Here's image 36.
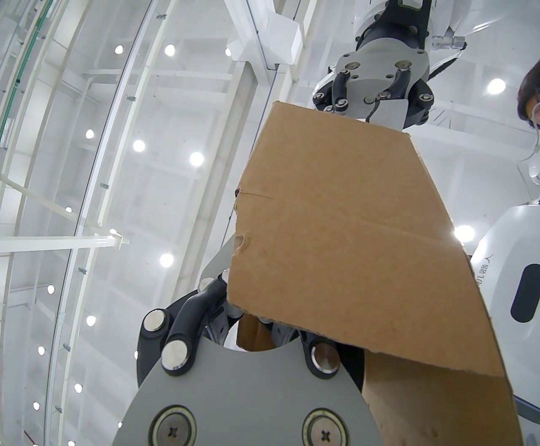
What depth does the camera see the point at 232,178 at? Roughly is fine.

304 cm

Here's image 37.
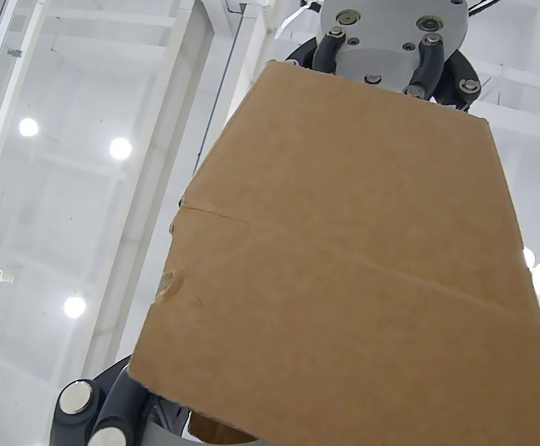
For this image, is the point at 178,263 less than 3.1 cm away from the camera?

no

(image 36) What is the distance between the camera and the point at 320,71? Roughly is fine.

258 cm

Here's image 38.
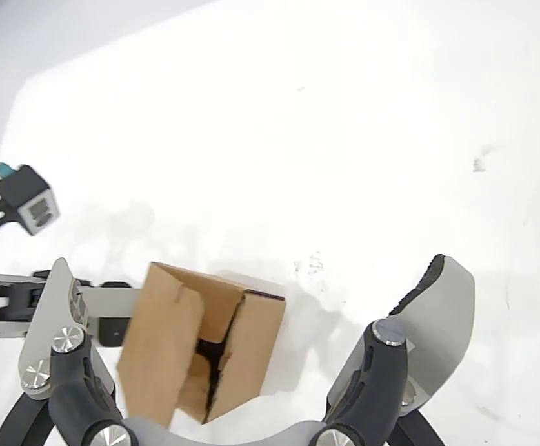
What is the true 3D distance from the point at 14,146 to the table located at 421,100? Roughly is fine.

61 cm

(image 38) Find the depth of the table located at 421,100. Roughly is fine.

26 cm

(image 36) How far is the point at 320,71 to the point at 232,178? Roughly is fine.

189 cm

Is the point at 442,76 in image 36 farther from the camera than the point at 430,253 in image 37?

yes

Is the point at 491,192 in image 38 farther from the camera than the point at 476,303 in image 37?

yes

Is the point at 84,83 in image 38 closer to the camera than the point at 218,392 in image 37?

no

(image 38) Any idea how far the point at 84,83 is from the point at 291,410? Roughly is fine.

52 cm

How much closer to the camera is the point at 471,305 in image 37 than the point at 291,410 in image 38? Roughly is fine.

16 cm

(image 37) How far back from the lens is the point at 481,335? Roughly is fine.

7 cm

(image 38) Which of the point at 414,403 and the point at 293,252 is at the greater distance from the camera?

the point at 293,252

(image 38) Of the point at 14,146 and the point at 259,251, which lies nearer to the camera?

the point at 259,251

